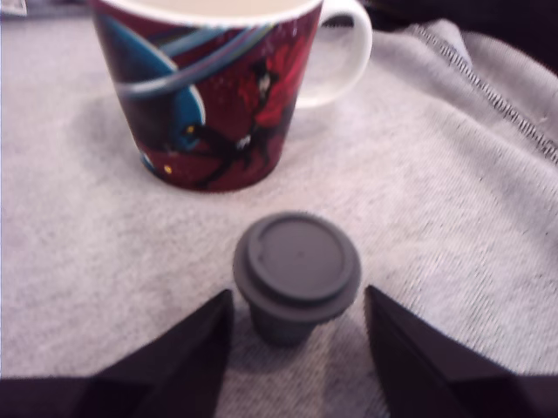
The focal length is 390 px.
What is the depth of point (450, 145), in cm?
21.0
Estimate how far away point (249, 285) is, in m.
0.101
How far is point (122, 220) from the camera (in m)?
0.155
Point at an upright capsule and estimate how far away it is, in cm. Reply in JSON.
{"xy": [297, 270], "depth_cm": 10.2}
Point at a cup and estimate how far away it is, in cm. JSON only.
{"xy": [214, 96], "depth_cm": 13.2}
